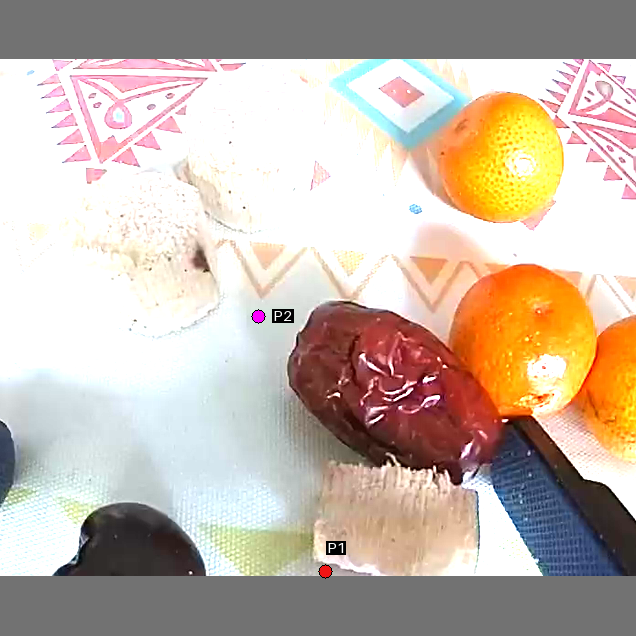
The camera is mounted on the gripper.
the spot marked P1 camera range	10.6 centimetres
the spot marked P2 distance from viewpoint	13.4 centimetres
